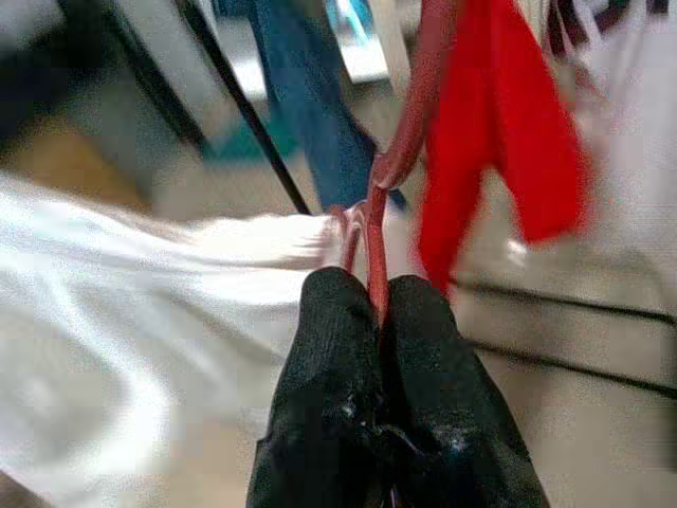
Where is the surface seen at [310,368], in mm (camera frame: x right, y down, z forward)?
(-4, 18, 62)

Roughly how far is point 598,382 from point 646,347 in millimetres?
117

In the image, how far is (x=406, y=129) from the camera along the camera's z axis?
0.07 m

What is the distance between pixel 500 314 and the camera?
91.6 centimetres

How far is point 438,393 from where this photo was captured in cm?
6.0

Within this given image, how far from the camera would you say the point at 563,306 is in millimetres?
885

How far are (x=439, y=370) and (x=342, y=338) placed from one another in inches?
0.60

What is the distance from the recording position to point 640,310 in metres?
0.84

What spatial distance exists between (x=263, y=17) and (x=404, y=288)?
1.774ft

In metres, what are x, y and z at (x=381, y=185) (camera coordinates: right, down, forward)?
(0.009, -0.013, 0.089)

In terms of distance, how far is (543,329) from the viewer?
86.8 cm

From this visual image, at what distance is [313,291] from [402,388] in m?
0.02

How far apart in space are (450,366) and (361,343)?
14 mm

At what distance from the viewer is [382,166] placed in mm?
85

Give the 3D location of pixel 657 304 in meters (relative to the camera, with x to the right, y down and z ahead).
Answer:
(0.634, 0.113, 0.835)

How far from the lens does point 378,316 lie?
77 mm

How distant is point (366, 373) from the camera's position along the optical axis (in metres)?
0.06
